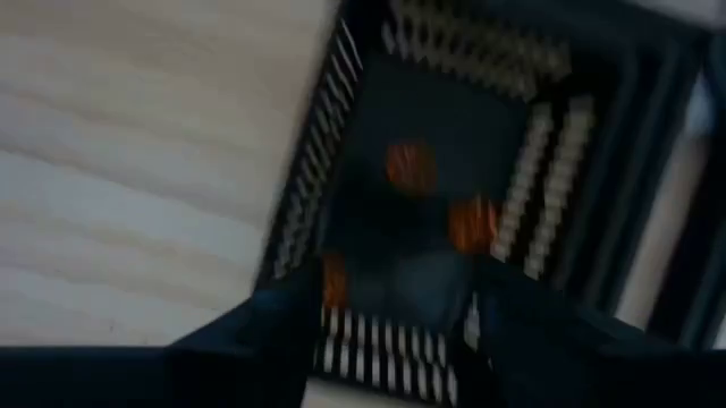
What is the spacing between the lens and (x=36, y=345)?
0.628 feet

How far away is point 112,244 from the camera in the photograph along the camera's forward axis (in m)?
0.189

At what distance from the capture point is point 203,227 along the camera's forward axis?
0.190 metres

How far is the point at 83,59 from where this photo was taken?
0.599ft

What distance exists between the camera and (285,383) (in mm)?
70

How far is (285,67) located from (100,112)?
0.315ft

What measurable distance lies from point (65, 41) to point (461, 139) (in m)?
0.204

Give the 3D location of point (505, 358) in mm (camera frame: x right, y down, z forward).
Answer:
(33, 36, 86)

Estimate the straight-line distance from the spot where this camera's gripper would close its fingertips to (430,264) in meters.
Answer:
0.088

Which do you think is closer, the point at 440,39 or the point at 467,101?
the point at 440,39

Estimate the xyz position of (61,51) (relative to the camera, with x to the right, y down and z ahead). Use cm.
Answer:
(-15.1, -7.7, 18.2)

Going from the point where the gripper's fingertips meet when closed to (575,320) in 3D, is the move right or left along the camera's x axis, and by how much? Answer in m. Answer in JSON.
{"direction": "right", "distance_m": 0.028}

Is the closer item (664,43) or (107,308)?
(664,43)

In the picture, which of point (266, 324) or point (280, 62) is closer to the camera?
point (266, 324)

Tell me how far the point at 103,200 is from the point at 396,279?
156 millimetres

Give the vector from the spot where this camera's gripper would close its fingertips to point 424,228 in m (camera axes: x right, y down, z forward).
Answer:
(0.020, -0.007, 0.083)

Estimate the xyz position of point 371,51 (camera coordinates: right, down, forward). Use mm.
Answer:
(3, -77, 184)

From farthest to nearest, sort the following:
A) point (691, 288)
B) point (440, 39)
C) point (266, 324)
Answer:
1. point (691, 288)
2. point (440, 39)
3. point (266, 324)

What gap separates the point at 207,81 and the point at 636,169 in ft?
0.684

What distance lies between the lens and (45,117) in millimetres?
184

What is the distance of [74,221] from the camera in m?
0.188

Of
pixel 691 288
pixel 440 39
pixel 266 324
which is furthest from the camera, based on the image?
pixel 691 288

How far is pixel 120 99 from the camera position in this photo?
0.185m

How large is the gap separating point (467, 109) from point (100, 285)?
8.30 inches

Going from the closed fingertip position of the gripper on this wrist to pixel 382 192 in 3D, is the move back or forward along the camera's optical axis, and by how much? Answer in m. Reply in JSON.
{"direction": "forward", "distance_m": 0.081}

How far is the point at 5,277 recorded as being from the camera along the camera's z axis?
0.189 metres
